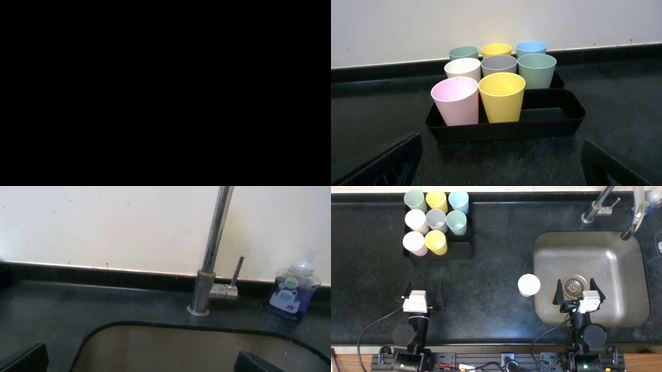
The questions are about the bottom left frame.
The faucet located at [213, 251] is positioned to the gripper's right.
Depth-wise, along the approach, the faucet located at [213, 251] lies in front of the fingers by 30.2 centimetres.
